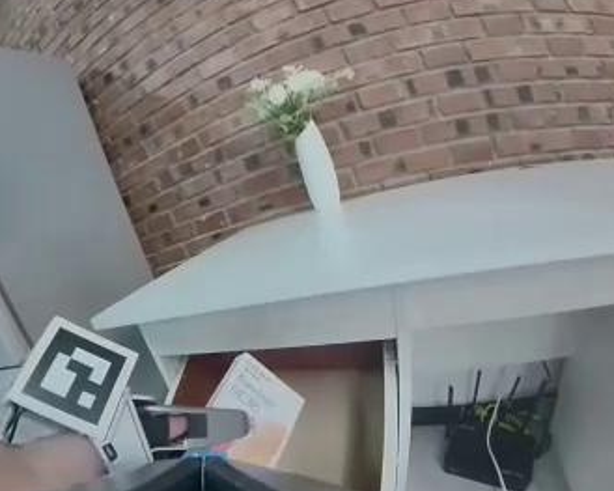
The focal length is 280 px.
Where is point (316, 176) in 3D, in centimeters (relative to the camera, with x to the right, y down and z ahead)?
(2.3, -15.4, 67.7)

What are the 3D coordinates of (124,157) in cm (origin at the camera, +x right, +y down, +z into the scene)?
(-56.2, -32.2, 82.1)

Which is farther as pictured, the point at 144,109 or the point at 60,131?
the point at 144,109

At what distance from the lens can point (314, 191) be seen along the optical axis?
692mm

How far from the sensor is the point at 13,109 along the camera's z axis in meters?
0.47

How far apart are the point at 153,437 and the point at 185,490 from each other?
0.345 ft

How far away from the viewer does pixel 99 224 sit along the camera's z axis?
669 millimetres

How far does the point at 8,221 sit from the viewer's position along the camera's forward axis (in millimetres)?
398

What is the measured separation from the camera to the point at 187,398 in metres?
0.33

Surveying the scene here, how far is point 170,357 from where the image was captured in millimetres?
340

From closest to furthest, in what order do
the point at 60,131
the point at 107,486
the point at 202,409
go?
the point at 107,486, the point at 202,409, the point at 60,131

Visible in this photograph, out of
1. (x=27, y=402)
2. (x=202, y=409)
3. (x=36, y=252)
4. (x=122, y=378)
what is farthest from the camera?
(x=36, y=252)

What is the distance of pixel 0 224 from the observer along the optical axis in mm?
378

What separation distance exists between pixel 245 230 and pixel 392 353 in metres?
0.55

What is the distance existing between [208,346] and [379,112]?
67.2 cm

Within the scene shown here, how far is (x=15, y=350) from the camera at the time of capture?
1.075 ft

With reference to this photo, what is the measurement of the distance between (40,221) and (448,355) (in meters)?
1.13

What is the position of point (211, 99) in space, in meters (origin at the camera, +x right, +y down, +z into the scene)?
(-0.232, -0.411, 0.757)

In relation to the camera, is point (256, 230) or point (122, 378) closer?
point (122, 378)

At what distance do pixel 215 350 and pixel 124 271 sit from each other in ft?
1.94

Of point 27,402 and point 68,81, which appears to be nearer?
point 27,402

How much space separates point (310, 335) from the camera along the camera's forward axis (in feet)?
0.92

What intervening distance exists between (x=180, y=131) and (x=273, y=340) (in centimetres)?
73.7
